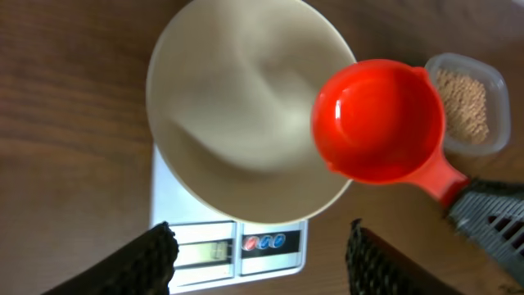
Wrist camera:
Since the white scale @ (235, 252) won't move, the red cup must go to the left in the image to meet it.
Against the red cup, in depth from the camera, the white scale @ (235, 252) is farther.
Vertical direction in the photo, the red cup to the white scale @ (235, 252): down.
